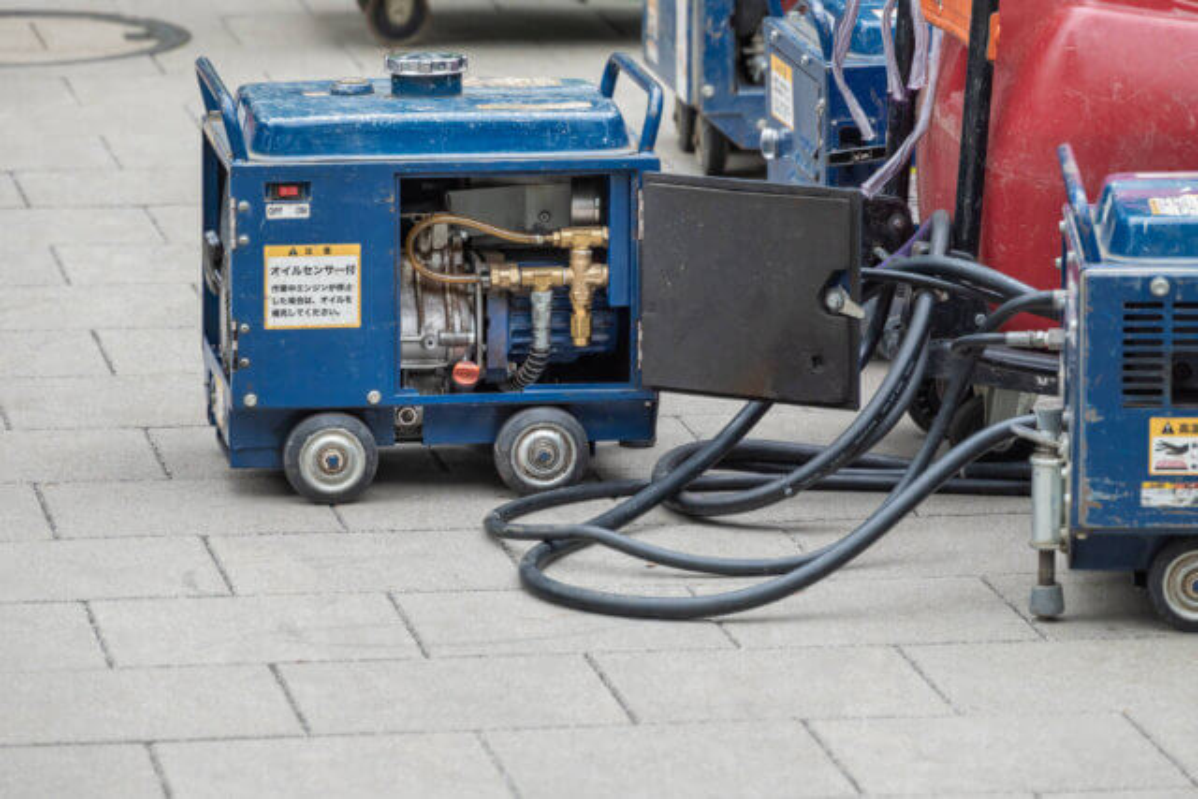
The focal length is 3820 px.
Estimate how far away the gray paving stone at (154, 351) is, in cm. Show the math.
Opposite edges: (101, 350), (199, 348)
Actual span ≈ 35.0 cm
Apparent span = √((199 - 101)² + (350 - 348)²) = 98 px
Distance from the camera = focal length · actual span / apparent span = 3820 · 35.0 / 98 = 1364.3 cm
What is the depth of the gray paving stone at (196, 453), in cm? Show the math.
Opposite edges: (148, 431), (233, 473)
Actual span ≈ 29.5 cm
Apparent span = √((233 - 148)² + (473 - 431)²) = 95 px
Distance from the camera = focal length · actual span / apparent span = 3820 · 29.5 / 95 = 1186.2 cm
